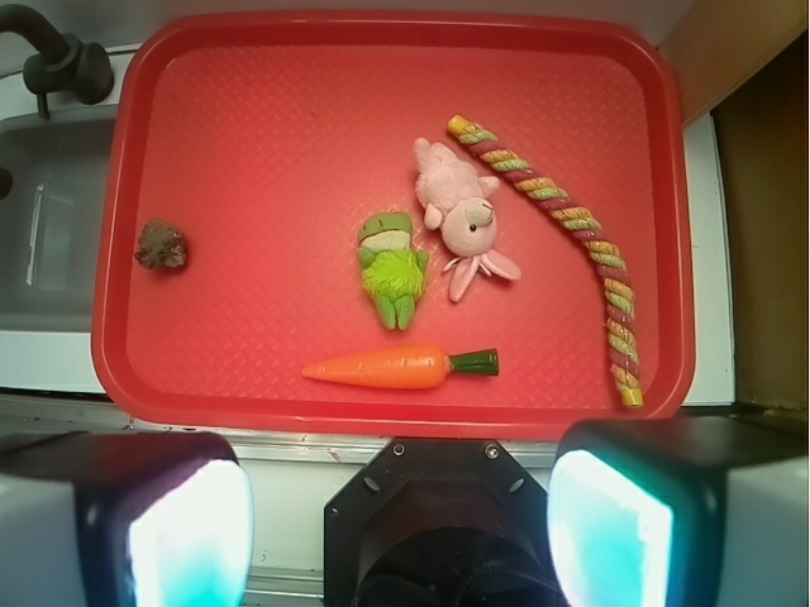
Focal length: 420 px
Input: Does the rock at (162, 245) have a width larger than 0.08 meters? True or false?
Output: False
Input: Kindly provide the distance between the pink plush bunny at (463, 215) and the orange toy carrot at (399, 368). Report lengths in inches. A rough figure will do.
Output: Around 4 inches
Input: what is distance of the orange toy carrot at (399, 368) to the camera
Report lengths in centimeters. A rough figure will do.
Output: Around 27 centimeters
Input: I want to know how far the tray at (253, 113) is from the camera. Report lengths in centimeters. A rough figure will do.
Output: Around 31 centimeters
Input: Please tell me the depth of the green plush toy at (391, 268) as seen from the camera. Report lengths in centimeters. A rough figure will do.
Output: Around 27 centimeters
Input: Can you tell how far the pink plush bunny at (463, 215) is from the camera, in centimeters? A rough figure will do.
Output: Around 27 centimeters
